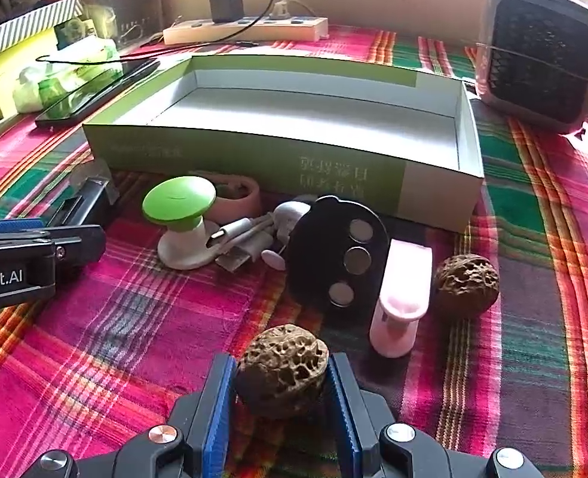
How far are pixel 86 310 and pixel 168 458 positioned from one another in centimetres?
10.5

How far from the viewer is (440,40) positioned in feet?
1.683

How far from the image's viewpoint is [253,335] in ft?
0.451

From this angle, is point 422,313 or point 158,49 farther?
point 158,49

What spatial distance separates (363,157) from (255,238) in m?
0.062

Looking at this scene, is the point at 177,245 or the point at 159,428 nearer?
the point at 159,428

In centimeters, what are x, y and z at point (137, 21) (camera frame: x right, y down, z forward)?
(-28.8, -42.2, 56.4)

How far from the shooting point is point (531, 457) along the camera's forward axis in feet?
0.309

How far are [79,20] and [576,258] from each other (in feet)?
2.504

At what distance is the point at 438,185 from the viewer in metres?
0.160

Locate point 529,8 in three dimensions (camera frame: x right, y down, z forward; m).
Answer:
(0.196, -0.196, 0.214)

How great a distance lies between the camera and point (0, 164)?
269 millimetres

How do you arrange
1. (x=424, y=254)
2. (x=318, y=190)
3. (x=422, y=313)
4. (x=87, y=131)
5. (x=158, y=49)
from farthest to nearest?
(x=158, y=49), (x=87, y=131), (x=318, y=190), (x=424, y=254), (x=422, y=313)

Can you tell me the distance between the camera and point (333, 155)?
0.554 ft

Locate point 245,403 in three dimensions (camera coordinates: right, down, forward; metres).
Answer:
(-0.015, 0.051, 0.105)

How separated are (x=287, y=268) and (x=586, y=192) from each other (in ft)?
0.779

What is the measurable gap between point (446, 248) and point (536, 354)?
6.7cm

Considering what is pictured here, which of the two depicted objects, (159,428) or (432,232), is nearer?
(159,428)

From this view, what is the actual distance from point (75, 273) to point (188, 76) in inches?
8.77

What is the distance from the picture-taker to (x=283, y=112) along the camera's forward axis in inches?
10.76

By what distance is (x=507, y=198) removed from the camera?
0.644ft

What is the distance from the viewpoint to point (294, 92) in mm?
301

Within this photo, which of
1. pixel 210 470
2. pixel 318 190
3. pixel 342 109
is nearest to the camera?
pixel 210 470
